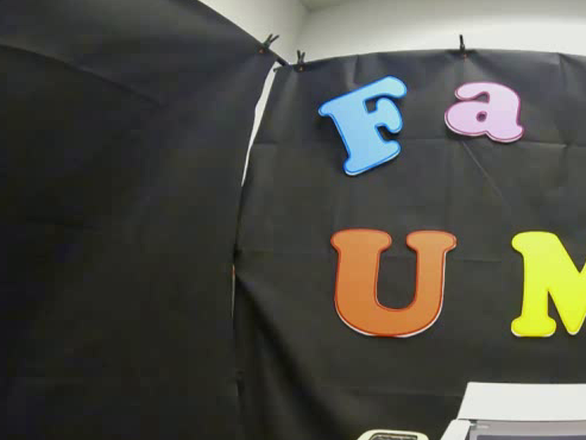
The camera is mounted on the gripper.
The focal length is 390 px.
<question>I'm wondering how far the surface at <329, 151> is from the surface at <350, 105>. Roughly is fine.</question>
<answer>189 mm.</answer>
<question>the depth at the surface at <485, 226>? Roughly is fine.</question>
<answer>853 mm.</answer>
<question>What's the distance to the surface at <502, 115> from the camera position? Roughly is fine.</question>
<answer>937 mm.</answer>
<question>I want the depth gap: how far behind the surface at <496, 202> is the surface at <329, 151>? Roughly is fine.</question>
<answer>230 mm.</answer>
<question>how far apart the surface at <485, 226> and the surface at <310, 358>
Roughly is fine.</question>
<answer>578 mm.</answer>
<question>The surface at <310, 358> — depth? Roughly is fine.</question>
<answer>886 mm.</answer>
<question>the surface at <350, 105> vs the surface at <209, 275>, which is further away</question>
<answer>The surface at <350, 105>.</answer>
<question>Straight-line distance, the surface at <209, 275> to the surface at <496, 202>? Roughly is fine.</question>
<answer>752 mm.</answer>
